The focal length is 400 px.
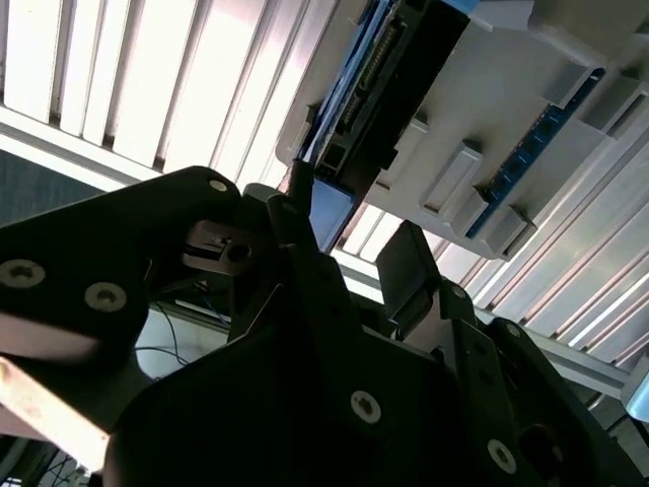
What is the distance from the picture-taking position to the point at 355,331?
7.7 centimetres

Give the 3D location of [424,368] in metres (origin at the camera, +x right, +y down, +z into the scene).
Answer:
(0.022, 0.027, 0.086)

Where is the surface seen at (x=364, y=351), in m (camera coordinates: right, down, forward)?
(0.008, 0.020, 0.074)

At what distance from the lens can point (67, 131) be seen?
0.30m

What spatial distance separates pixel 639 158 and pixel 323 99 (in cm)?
23.9

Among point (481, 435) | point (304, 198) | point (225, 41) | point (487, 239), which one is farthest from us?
point (487, 239)

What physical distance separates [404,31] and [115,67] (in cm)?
23.4

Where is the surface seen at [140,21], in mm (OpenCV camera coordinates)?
(-120, -143, 260)

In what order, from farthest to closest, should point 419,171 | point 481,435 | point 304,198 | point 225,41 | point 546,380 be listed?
point 419,171 > point 225,41 > point 304,198 > point 546,380 > point 481,435

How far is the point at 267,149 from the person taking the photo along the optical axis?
0.30m

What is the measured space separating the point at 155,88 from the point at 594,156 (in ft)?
1.06

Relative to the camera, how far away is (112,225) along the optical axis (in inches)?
3.14

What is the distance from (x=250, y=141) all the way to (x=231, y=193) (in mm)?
206

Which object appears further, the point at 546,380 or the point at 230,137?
the point at 230,137

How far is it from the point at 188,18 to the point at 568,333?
0.42 m

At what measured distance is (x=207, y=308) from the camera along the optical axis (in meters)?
1.19

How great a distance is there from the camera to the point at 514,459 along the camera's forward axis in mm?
67

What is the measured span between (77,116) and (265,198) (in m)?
0.26

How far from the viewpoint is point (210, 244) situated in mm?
100

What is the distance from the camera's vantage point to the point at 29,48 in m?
0.27

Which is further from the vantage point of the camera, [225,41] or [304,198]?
[225,41]

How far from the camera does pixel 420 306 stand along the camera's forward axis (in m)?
0.12

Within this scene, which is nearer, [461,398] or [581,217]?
[461,398]
